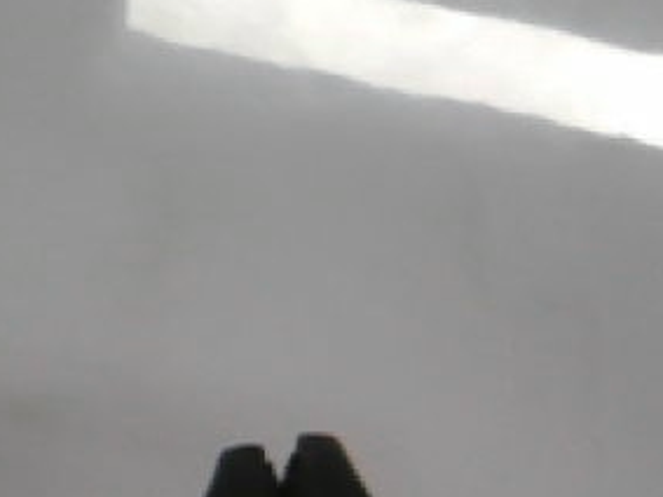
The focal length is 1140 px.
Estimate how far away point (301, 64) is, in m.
0.21
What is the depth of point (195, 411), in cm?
19.6
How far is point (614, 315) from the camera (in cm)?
20.4
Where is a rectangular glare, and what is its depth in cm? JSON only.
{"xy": [436, 43], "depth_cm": 21.7}
